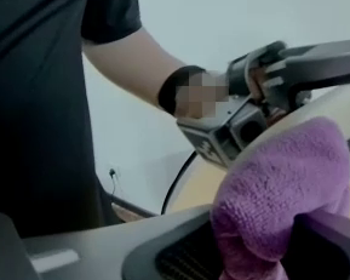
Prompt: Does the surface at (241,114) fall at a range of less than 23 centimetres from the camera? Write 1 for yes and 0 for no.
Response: 1

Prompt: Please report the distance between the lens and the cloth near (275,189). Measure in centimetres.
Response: 7.4

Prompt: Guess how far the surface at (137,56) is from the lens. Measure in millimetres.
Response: 268

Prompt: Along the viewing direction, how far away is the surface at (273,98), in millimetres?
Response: 134

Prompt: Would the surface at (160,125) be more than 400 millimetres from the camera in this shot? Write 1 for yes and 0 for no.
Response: 1

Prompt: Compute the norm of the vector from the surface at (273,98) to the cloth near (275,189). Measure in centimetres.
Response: 9.1

